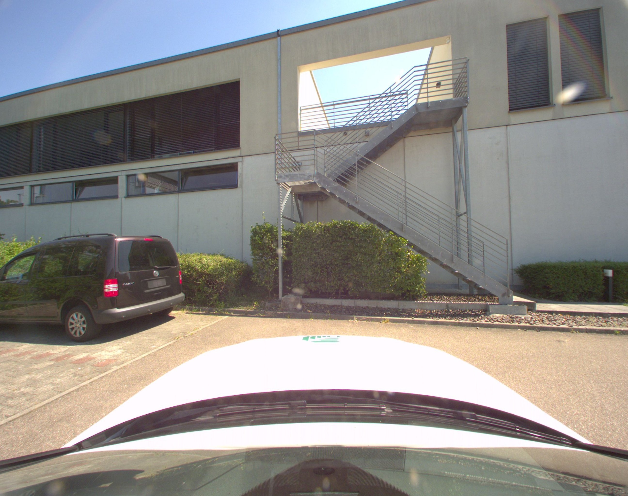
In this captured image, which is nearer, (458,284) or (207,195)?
(458,284)

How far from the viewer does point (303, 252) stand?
18.9ft

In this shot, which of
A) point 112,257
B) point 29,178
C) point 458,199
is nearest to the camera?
point 112,257

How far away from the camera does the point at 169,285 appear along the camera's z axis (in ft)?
16.5

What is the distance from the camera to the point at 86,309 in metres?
4.07

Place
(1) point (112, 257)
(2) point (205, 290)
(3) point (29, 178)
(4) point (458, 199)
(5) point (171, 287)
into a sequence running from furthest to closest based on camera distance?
(3) point (29, 178) > (4) point (458, 199) > (2) point (205, 290) > (5) point (171, 287) > (1) point (112, 257)

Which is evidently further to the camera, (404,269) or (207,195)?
(207,195)

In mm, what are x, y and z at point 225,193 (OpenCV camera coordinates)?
(-3556, -2003, 8966)

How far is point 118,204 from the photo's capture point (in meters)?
10.1

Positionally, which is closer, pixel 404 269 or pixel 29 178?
pixel 404 269

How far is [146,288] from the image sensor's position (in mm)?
4511

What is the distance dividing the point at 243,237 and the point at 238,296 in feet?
9.73

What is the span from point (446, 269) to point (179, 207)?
31.7 ft

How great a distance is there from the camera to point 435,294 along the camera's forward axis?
5934 mm

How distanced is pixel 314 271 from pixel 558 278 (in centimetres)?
576

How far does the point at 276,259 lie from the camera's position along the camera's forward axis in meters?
6.82

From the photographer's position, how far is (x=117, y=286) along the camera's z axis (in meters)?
4.14

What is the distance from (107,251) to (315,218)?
5.53m

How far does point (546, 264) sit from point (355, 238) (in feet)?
15.0

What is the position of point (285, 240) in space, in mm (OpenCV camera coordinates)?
(-979, -182, 6872)

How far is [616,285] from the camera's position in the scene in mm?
5306

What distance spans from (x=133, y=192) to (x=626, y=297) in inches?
646

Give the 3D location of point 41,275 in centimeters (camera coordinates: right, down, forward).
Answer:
(-518, 53, 439)
